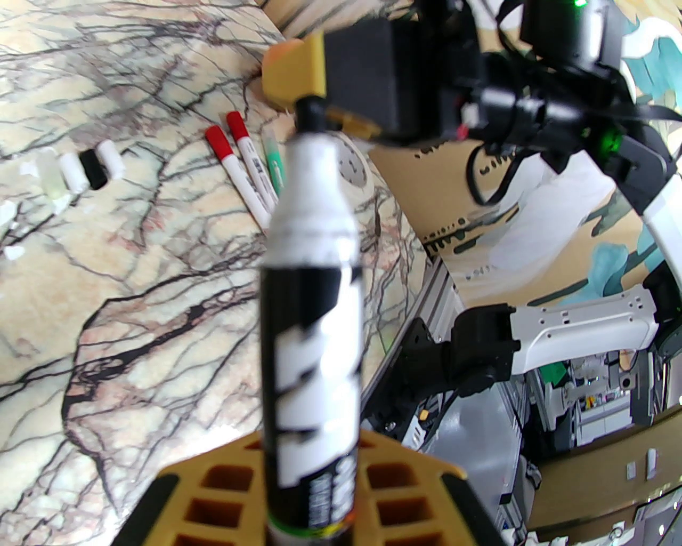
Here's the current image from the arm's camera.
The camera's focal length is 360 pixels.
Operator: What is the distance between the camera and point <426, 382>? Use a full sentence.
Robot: As far as I can tell, point <426, 382> is 0.381 metres from the camera.
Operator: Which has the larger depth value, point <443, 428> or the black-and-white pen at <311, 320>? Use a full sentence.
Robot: Between point <443, 428> and the black-and-white pen at <311, 320>, the more distant from the lens is point <443, 428>.
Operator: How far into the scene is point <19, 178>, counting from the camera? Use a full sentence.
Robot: The camera sees point <19, 178> at a depth of 0.181 metres.
